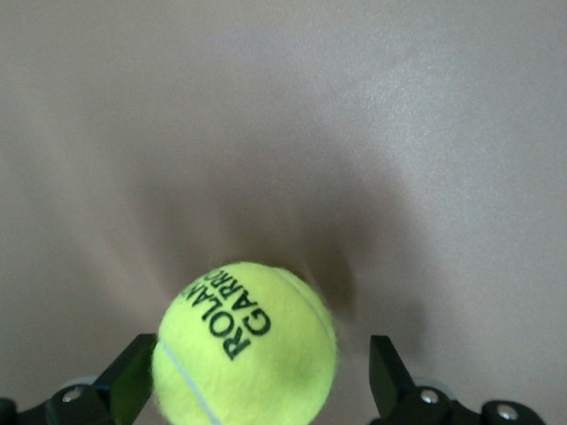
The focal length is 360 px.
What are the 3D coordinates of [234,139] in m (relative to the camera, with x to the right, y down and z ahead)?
(-0.021, -0.032, 0.159)

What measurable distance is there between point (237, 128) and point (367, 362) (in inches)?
4.72

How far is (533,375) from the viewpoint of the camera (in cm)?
15.0

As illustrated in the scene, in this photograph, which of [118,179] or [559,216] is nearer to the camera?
[559,216]

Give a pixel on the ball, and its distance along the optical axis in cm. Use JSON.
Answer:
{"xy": [245, 350], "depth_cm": 11.5}

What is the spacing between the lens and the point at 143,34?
15.9cm

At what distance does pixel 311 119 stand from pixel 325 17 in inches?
1.61

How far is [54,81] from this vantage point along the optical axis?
0.17 meters

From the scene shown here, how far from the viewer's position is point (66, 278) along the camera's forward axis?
0.601ft

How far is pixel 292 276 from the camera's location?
144mm

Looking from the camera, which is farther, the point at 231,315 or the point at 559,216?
the point at 559,216

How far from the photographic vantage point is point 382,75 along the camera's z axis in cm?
14.4

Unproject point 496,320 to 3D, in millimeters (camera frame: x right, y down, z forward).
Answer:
(90, 46, 150)

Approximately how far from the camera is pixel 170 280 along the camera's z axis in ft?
0.57

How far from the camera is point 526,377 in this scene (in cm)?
15.1

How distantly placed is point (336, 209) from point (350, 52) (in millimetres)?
64

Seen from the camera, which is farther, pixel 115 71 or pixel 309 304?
pixel 115 71

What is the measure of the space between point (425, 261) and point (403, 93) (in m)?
0.07
